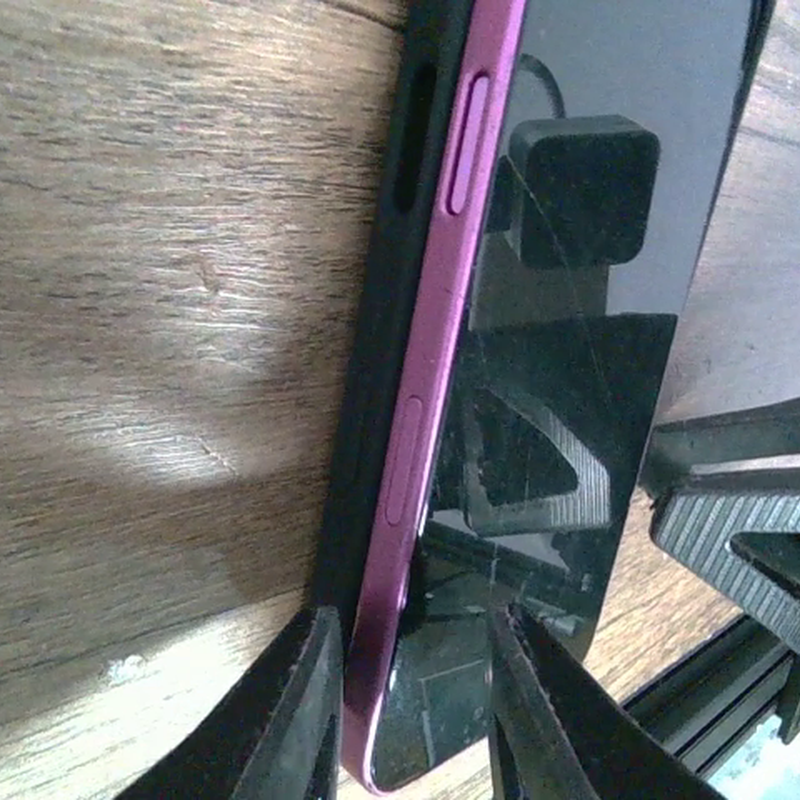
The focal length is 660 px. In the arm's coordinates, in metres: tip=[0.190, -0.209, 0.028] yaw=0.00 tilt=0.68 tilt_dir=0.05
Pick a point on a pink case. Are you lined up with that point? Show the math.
Pink case: at (490, 50)
Spot straight below the gripper: (395, 627)
Offset right in the picture ≈ 0.021 m
Offset up in the picture ≈ 0.078 m
Picture right, in the arm's axes = (cos(yaw), sin(yaw)) = (cos(0.00), sin(0.00)) = (1.000, 0.000)
Picture up, in the arm's axes = (-sin(yaw), cos(yaw)) = (0.000, 1.000)
Move = offset right × picture right + offset up × picture up = 0.021 × (1.000, 0.000) + 0.078 × (0.000, 1.000) = (0.021, 0.078) m
New position = tip + move = (0.190, -0.209) + (0.021, 0.078) = (0.211, -0.131) m
Length of the move = √(0.021² + 0.078²) = 0.081 m
Lined up (within 0.02 m)? 0.081 ≥ 0.02, so no
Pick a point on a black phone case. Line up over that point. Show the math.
Black phone case: at (434, 37)
Spot straight below the gripper: (395, 627)
Offset right in the picture ≈ 0.017 m
Offset up in the picture ≈ 0.080 m
Picture right, in the arm's axes = (cos(yaw), sin(yaw)) = (cos(0.00), sin(0.00)) = (1.000, 0.000)
Picture up, in the arm's axes = (-sin(yaw), cos(yaw)) = (0.000, 1.000)
Move = offset right × picture right + offset up × picture up = 0.017 × (1.000, 0.000) + 0.080 × (0.000, 1.000) = (0.017, 0.080) m
New position = tip + move = (0.190, -0.209) + (0.017, 0.080) = (0.207, -0.129) m
Length of the move = √(0.017² + 0.080²) = 0.082 m
Lined up before moving (within 0.02 m)? 0.082 ≥ 0.02, so no
